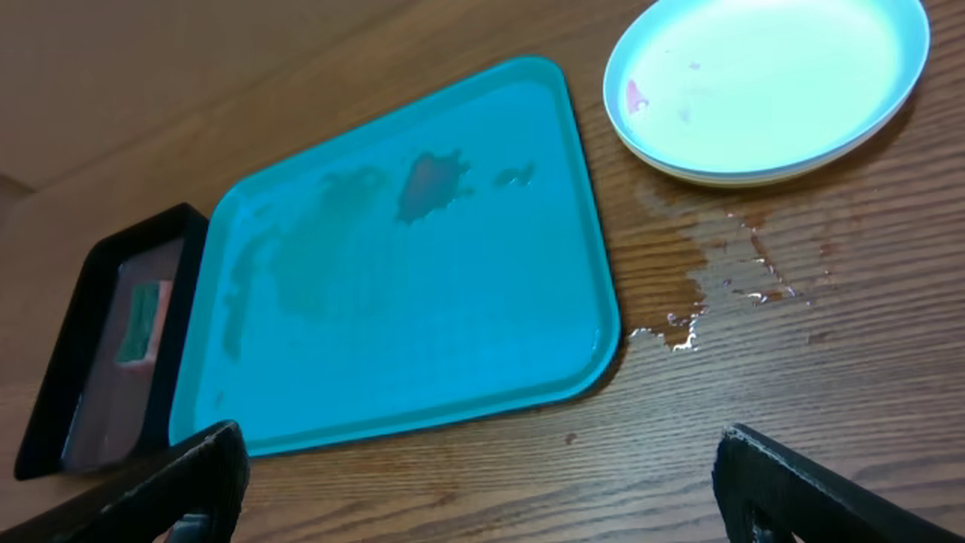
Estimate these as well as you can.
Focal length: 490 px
does the tool need to go right to center on the plate at (756, 85)
Yep
in gripper frame, up/down to the plate at (756, 85), in inches?
1.9 in up in the wrist view.
The plate at (756, 85) — how far ahead of the fingertips along the approach axis, in inches?
About 11.1 in, forward only.
